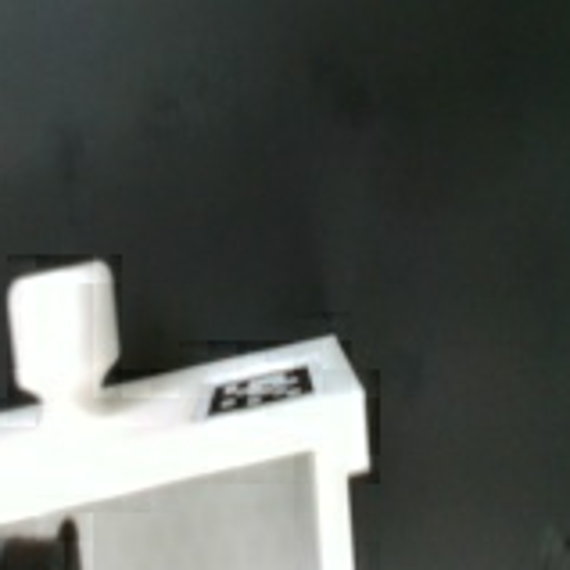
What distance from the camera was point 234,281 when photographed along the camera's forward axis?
5.39 inches

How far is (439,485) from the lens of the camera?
0.142 m

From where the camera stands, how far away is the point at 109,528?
13.9 cm

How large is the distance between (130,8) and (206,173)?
28 millimetres

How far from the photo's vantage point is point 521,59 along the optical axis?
0.135 meters

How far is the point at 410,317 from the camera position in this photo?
0.456ft

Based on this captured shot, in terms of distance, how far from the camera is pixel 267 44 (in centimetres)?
13.3

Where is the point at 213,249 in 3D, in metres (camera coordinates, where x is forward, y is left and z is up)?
(0.136, 0.017, 0.005)

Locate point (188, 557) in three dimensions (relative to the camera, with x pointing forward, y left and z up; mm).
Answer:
(140, 24, -38)

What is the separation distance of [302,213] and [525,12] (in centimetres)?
5.8

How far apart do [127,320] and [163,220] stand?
0.054ft

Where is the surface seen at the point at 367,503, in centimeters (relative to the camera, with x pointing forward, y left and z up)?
(14.2, -2.1, -3.1)

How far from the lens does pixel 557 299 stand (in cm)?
14.0

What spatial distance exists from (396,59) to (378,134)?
1.1cm

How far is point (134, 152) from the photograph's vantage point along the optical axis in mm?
134

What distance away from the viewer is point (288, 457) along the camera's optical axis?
0.458ft
